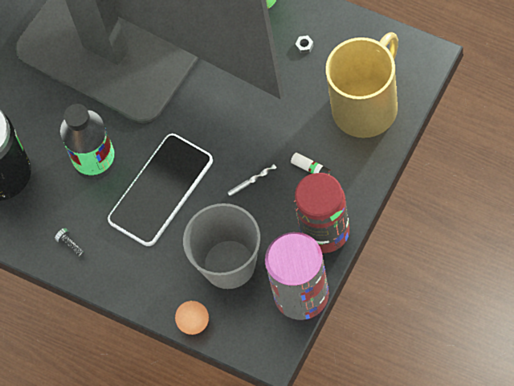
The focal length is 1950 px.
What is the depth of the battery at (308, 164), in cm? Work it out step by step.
True span ≈ 4.6 cm
Endpoints: (292, 157), (325, 173)
Span in the image = √((325 - 292)² + (173 - 157)²) = 37 px
Distance = focal length × true span / span in the image = 1950 × 4.6 / 37 = 242.4 cm
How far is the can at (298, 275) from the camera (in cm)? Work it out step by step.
True span ≈ 6.5 cm
Endpoints: (270, 281), (325, 270)
Span in the image = √((325 - 270)² + (281 - 270)²) = 56 px
Distance = focal length × true span / span in the image = 1950 × 6.5 / 56 = 226.3 cm
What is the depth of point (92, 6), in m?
2.363
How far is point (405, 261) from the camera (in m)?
3.231
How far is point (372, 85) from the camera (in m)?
2.450
